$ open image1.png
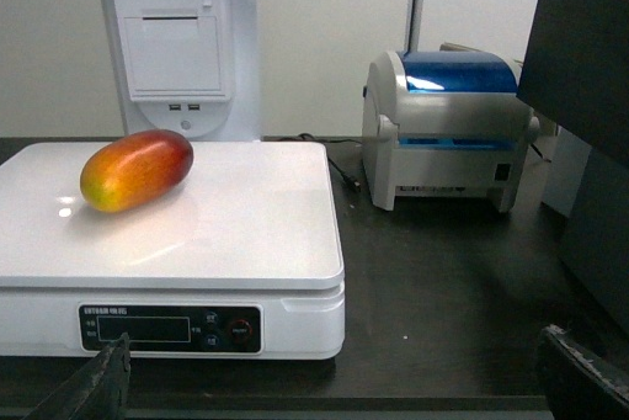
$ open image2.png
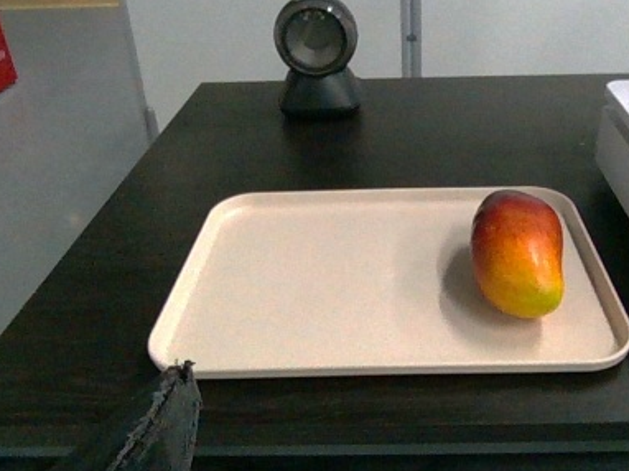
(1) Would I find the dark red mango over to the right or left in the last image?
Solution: right
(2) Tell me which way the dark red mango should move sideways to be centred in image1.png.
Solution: right
